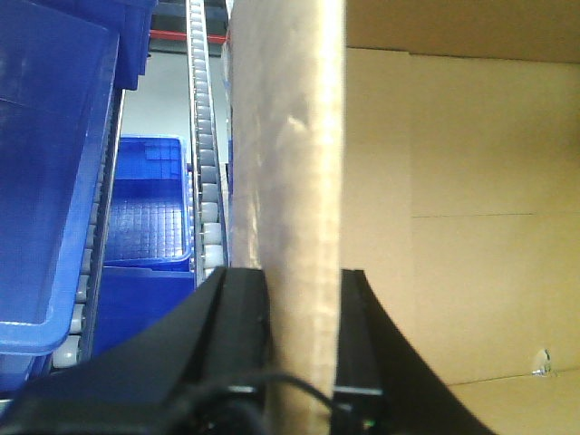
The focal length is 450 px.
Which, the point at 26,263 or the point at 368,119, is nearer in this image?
the point at 368,119

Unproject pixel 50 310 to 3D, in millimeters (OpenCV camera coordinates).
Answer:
(-162, 81, 319)

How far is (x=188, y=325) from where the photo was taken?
8.6 cm

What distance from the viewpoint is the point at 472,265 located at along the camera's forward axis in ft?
1.184

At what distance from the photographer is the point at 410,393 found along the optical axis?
0.239 feet

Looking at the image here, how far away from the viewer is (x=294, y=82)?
95mm

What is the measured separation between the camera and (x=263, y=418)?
0.072 metres

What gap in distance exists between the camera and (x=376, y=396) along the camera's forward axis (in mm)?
72

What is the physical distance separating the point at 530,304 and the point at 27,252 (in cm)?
49.9

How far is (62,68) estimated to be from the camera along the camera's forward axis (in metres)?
0.629

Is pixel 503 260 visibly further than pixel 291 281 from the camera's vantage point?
Yes

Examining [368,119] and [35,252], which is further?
[35,252]

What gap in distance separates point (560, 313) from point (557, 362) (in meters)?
0.041

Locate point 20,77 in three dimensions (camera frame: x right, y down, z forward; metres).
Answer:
(-0.357, -0.163, 0.620)

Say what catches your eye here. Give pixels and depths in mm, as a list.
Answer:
- tall blue bin (45, 162): 585 mm
- roller track (206, 181): 640 mm

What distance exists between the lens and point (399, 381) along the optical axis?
7.6 centimetres

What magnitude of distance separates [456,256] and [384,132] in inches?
4.47

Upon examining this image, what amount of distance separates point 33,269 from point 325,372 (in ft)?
1.589
